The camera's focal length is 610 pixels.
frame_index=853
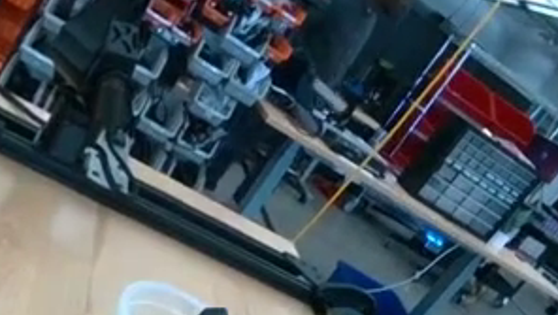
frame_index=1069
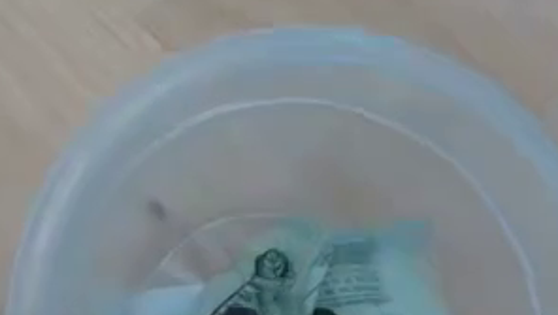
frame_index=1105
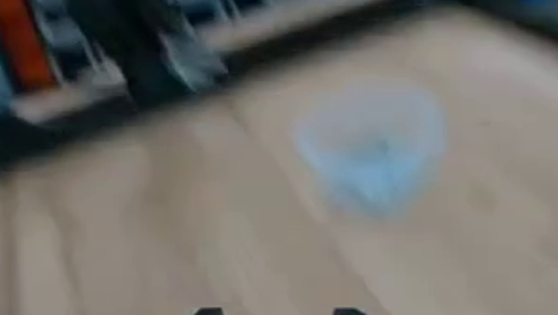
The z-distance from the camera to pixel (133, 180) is 58 centimeters.
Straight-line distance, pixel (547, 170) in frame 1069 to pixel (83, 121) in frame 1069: 13 centimeters.
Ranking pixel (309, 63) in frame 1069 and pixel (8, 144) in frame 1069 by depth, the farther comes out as pixel (309, 63) in frame 1069.
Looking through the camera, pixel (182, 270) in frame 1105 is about 45 centimeters away.
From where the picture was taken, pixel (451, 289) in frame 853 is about 320 centimeters away.
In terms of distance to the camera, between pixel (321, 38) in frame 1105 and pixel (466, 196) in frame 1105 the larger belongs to pixel (321, 38) in frame 1105.
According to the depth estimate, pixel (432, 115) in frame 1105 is 47 centimeters from the camera.
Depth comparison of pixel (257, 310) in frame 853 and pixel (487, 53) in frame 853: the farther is pixel (487, 53) in frame 853.
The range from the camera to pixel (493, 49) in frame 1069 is 21 centimeters.
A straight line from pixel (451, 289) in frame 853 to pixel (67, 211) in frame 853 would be 289 centimeters long.
